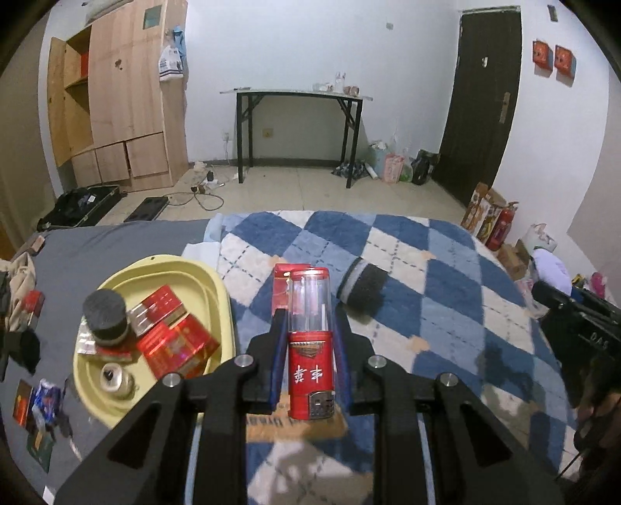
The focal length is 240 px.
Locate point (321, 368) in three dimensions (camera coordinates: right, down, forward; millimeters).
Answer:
(6, 51, 98)

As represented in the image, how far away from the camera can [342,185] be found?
1870 millimetres

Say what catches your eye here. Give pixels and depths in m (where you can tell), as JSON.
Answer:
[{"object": "red lighter", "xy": [311, 346], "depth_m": 0.101}, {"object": "yellow tray", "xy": [217, 288], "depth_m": 0.313}, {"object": "small pale roll", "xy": [117, 379]}, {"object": "blue-and-white checked blanket", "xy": [446, 280], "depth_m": 0.390}]

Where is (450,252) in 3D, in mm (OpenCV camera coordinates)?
(306, -4, 446)

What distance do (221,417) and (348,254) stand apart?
39.3cm

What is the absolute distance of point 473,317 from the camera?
32.8 cm

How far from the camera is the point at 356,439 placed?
0.21 m

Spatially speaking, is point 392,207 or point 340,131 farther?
point 340,131

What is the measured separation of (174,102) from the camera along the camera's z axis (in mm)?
1380

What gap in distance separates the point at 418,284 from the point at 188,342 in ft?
1.19

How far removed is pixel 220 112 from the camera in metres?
1.69

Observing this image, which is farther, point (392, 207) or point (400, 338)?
point (392, 207)

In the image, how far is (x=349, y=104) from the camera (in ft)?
5.32

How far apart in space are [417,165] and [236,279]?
226.9cm

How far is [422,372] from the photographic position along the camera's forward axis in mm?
269

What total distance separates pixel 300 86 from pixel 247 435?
2.16 m

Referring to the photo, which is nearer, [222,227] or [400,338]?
[400,338]

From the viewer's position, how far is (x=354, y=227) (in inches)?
19.04
